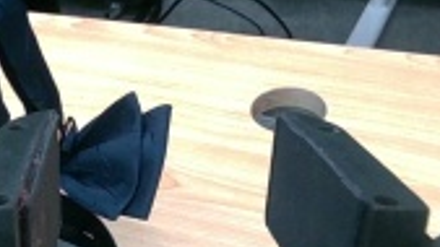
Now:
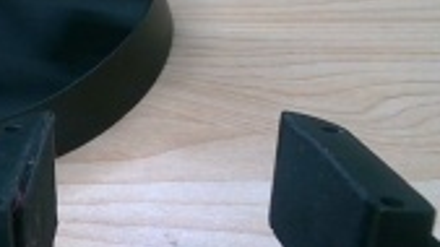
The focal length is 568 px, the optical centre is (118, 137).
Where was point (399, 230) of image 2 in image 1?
on the gripper
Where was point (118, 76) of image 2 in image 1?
out of view
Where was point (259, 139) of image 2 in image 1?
out of view
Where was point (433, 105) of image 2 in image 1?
out of view
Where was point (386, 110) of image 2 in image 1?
out of view
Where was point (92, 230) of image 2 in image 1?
out of view
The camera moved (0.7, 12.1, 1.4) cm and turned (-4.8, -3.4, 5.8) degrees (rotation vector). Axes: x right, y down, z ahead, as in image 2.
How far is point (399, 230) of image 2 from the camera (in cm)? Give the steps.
In image 1: it moves with the camera, so can't triangulate
Depth by eye ≈ 7.2 cm
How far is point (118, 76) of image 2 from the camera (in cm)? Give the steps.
In image 1: out of view, so can't triangulate
Depth by eye ≈ 22.8 cm
